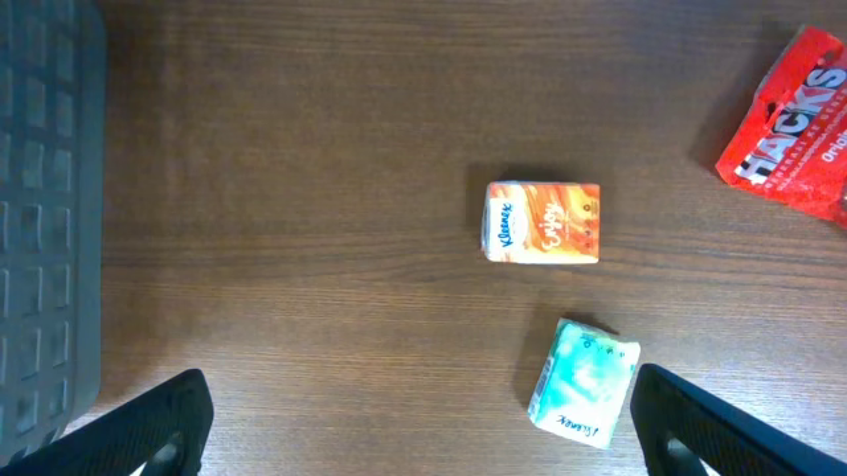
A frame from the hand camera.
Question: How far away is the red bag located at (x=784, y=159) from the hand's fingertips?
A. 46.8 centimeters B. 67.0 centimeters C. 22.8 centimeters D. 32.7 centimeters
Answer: D

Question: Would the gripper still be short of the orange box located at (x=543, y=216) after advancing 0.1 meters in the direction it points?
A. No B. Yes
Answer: B

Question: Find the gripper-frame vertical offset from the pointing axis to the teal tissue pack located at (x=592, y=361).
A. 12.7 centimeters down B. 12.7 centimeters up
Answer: A

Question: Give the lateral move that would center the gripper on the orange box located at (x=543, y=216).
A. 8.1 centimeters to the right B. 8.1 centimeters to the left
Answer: A

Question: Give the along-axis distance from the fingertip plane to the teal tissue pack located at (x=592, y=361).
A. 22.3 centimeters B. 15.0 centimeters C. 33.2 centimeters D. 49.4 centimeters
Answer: B

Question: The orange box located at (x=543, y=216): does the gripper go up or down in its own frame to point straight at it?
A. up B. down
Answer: B

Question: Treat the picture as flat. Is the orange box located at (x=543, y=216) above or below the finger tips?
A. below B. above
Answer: B

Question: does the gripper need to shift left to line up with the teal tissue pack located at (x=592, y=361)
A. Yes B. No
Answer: B

